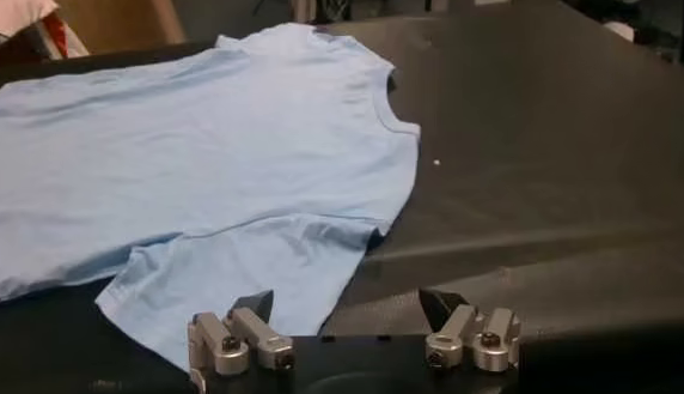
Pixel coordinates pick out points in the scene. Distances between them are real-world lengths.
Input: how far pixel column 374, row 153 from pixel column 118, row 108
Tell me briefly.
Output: Around 32.7 centimetres.
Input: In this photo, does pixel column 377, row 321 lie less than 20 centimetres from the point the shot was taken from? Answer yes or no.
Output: No
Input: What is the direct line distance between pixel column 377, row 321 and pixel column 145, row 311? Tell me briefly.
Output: approx 15.9 centimetres
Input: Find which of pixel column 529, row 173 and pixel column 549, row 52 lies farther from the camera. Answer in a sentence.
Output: Pixel column 549, row 52 is farther.
